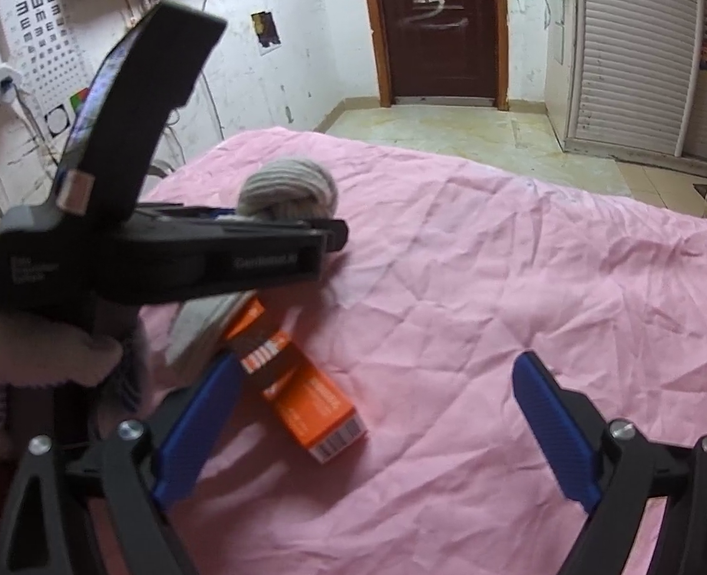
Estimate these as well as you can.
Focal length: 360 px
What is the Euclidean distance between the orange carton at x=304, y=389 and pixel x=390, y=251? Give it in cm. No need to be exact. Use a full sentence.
As the crow flies, the orange carton at x=304, y=389 to pixel x=390, y=251 is 10 cm.
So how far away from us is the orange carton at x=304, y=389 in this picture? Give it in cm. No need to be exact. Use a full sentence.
The z-distance from the camera to the orange carton at x=304, y=389 is 13 cm.
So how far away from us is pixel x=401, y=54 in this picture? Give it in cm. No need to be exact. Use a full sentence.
The z-distance from the camera to pixel x=401, y=54 is 209 cm.
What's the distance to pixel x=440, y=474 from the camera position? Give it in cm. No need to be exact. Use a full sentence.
The estimated depth of pixel x=440, y=474 from the camera is 12 cm.
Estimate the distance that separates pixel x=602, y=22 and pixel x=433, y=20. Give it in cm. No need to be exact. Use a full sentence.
The actual distance between pixel x=602, y=22 and pixel x=433, y=20 is close to 115 cm.
